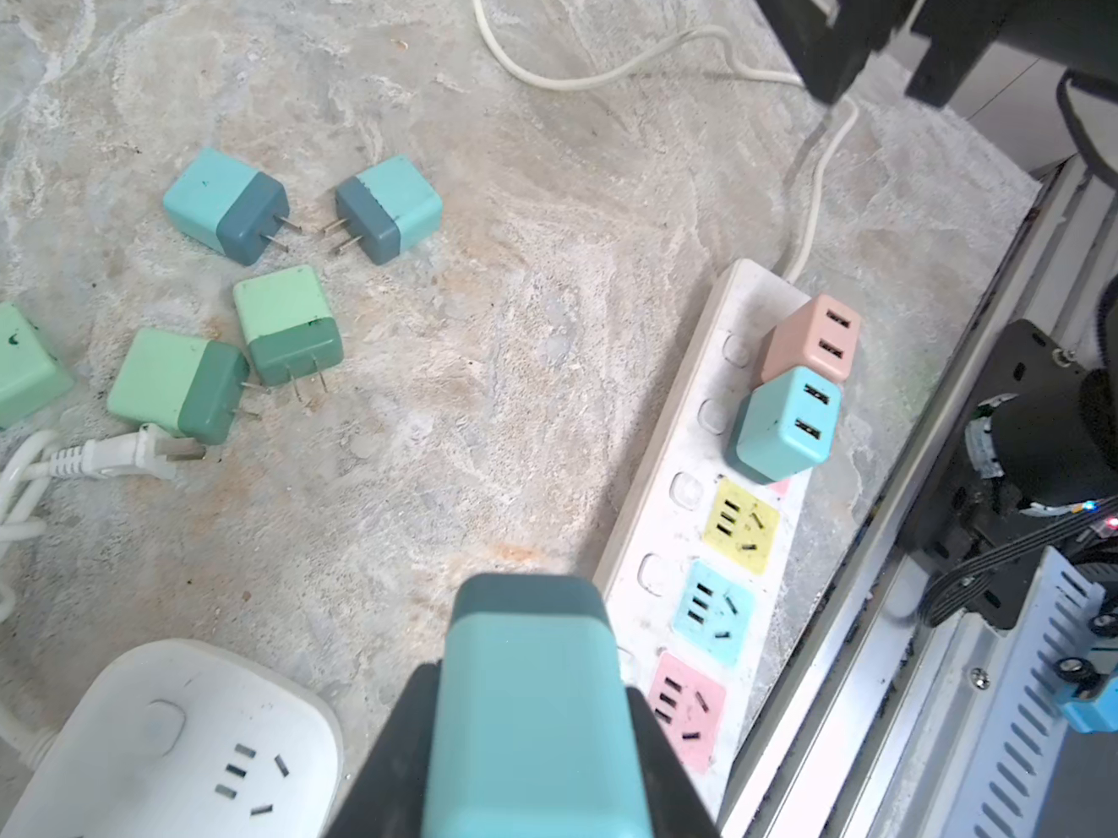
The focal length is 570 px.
> For grasp planning: is the width of the blue socket @ [710, 614] less than 2 cm? (yes/no)
No.
> Would the robot find the yellow socket @ [739, 523] too wide for its fingers, which open to 2 cm? (yes/no)
Yes.
> The teal plug is where the pink adapter @ [811, 339] has to end up. Which way does it move, left or right?
left
> Keeping the camera still, which direction would the teal adapter @ [786, 424] have to move to be centred left-to-right in the image? Answer left or right.
left
